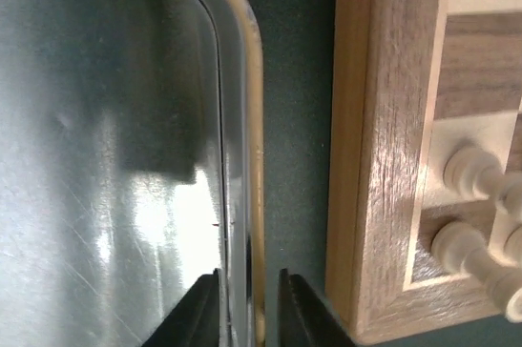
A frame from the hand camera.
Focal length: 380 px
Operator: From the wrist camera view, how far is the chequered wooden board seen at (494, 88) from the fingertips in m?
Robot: about 0.094 meters
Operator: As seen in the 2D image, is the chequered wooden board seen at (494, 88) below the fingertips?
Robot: no
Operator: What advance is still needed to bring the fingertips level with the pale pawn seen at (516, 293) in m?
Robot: about 0.005 meters
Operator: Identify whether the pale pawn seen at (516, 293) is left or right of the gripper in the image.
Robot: right
